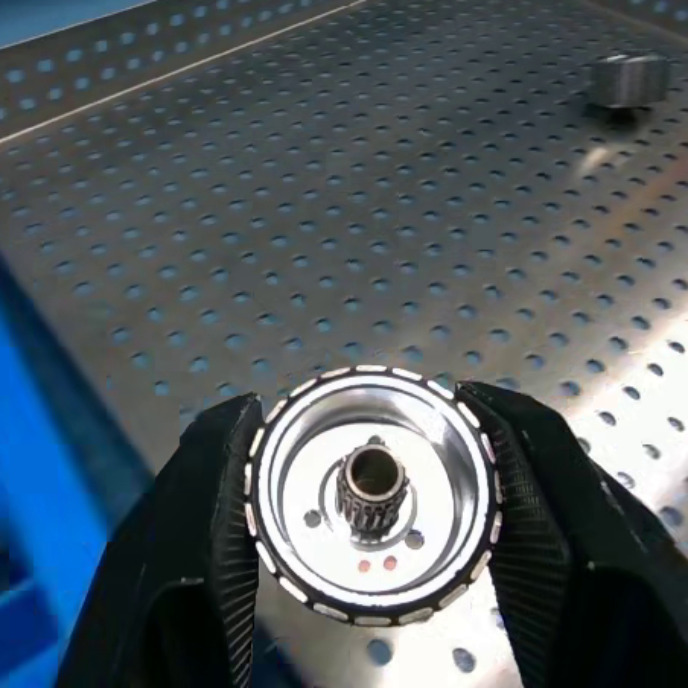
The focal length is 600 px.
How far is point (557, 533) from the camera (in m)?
0.07
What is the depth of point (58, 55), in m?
0.31
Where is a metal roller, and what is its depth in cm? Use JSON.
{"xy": [369, 512], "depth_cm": 8.2}
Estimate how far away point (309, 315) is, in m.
0.23
